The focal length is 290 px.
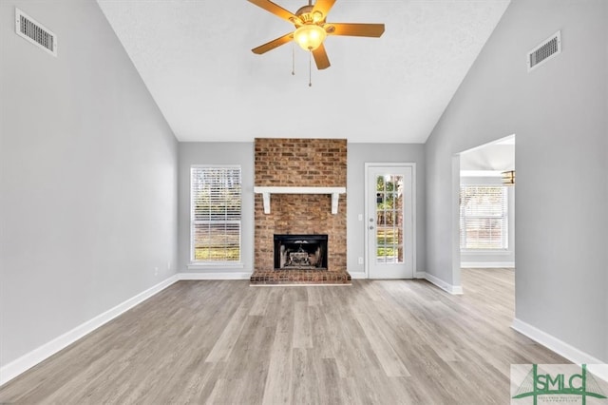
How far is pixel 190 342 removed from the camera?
2783 millimetres

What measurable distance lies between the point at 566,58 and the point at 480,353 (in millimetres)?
2673

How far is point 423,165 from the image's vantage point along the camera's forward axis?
5.41 m

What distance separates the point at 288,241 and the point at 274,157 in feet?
5.16

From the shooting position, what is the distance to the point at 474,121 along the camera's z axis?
387 cm

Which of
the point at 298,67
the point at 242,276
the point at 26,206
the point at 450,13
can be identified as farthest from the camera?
the point at 242,276

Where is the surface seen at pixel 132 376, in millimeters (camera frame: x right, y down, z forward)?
(-1305, 1327, 2217)

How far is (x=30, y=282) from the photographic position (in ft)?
7.75

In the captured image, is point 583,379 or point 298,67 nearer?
point 583,379

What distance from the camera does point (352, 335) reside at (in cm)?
293

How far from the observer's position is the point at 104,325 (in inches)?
125

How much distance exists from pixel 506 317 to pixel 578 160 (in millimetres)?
2021

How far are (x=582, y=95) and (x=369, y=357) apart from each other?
9.16ft

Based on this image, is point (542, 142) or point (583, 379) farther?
point (542, 142)

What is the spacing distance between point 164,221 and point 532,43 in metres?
5.24

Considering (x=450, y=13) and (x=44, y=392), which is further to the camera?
(x=450, y=13)

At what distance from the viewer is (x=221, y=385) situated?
210cm

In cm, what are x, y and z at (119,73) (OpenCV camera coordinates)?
(-226, -157, 355)

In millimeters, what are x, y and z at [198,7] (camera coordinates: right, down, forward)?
(-1185, -2184, 3258)

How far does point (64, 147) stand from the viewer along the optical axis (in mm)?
2727

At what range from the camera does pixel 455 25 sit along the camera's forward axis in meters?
3.43

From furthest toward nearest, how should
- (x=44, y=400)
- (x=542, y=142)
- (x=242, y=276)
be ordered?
(x=242, y=276)
(x=542, y=142)
(x=44, y=400)

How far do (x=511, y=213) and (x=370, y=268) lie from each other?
12.2 ft
